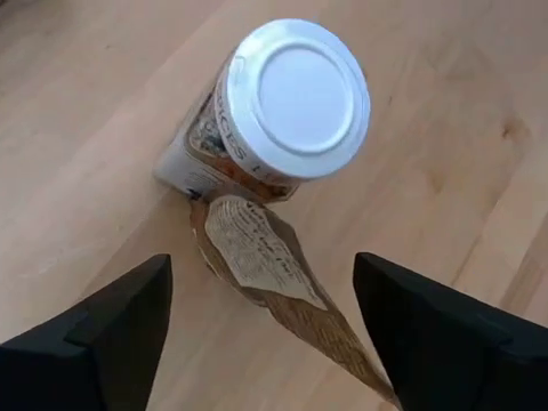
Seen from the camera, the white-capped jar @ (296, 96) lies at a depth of 4 inches.
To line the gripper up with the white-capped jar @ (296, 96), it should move 0 inches to the right and 2 inches up.
